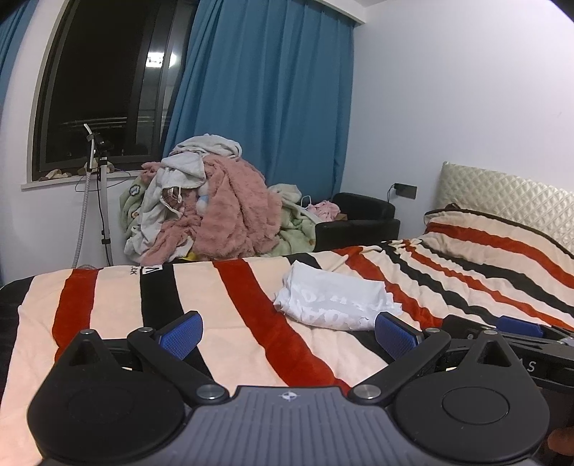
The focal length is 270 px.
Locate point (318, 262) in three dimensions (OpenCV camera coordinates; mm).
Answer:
(89, 40, 833)

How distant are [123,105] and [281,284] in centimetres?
166.4

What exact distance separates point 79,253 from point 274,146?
1485mm

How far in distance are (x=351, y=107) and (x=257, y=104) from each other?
2.798 feet

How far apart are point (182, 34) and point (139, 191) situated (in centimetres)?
123.2

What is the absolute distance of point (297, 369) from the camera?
1.366ft

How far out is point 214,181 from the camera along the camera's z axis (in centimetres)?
119.7

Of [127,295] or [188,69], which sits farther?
[188,69]

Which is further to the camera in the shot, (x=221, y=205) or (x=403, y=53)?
(x=403, y=53)

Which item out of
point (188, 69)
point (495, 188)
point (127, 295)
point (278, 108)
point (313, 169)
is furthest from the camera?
point (313, 169)

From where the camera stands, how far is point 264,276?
0.722m

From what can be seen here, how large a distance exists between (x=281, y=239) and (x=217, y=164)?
0.532 metres

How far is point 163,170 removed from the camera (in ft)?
3.918

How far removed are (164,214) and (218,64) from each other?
1086 mm

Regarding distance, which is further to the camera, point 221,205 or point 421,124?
point 421,124

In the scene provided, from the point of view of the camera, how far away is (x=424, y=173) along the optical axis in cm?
154.7

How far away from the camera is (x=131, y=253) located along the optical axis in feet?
3.940

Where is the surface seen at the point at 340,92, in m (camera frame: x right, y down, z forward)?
(0.436, -1.349, 1.962)

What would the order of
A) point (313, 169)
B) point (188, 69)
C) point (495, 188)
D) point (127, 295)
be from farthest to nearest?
point (313, 169) > point (188, 69) > point (495, 188) > point (127, 295)

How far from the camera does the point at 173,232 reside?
1.203 meters

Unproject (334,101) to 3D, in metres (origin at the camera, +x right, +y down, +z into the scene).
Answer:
(0.381, -1.252, 1.970)

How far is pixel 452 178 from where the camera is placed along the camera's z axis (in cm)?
130.4

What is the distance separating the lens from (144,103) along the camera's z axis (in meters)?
1.419
